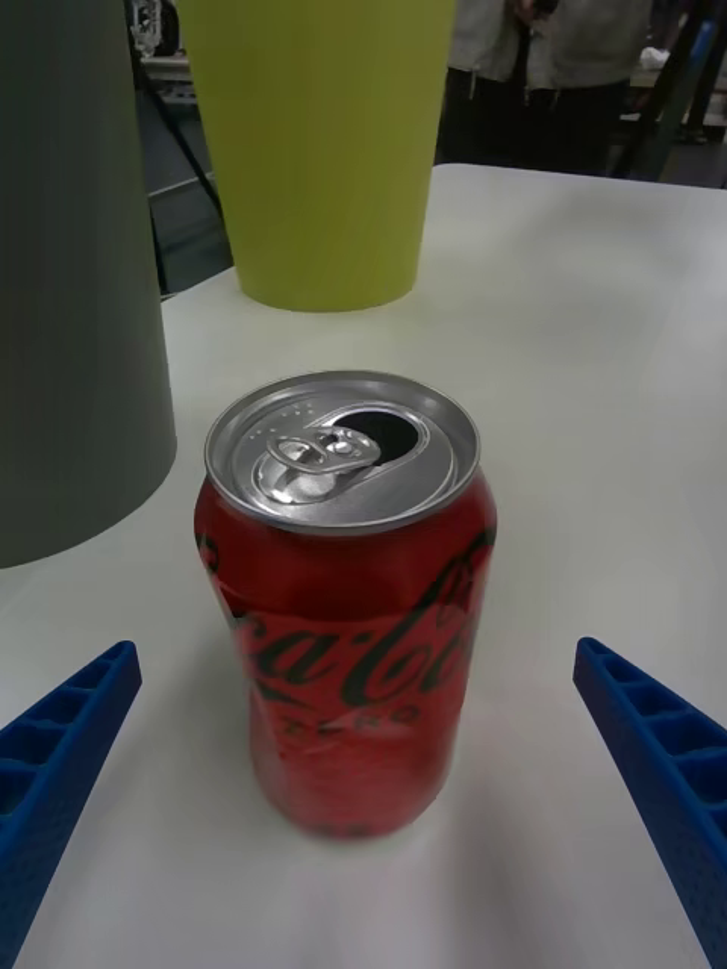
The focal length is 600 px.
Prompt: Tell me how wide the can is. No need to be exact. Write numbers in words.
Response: Five centimetres

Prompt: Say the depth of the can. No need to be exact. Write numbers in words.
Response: Eleven centimetres

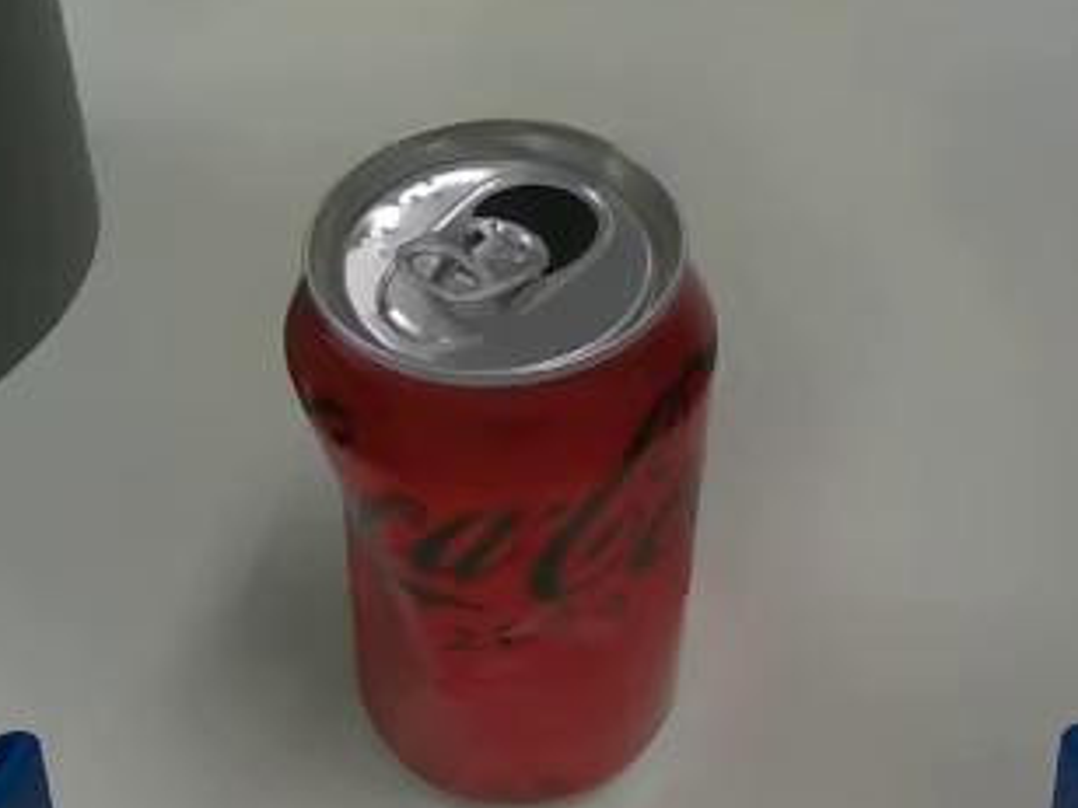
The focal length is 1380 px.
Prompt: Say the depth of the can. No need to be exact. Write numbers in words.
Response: Nineteen centimetres

